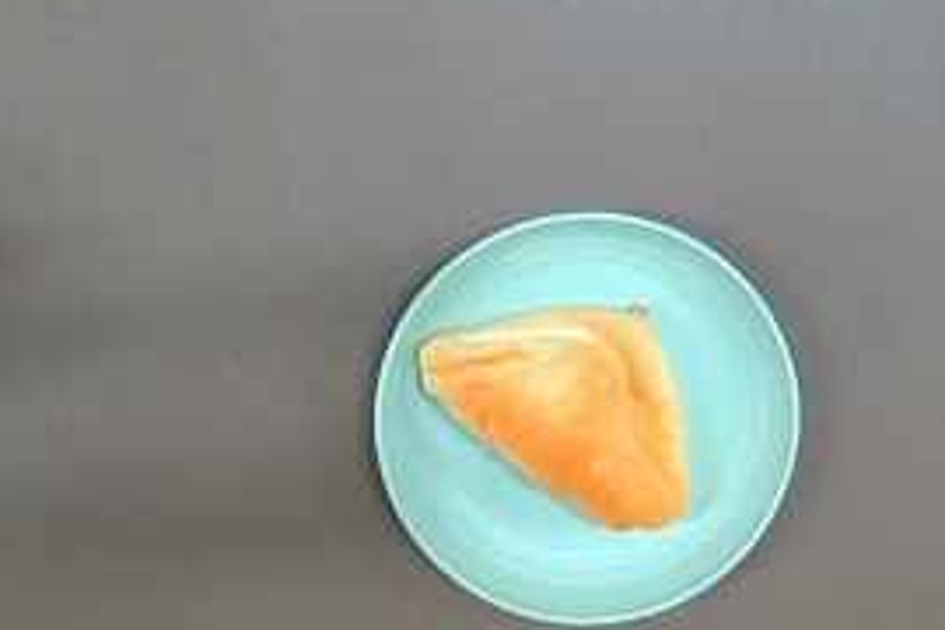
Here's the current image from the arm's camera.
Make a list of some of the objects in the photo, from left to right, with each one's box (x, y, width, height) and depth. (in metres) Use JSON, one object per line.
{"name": "light green plate", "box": [374, 214, 428, 412], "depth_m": 0.653}
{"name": "orange toast triangle", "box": [420, 308, 270, 220], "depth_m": 0.618}

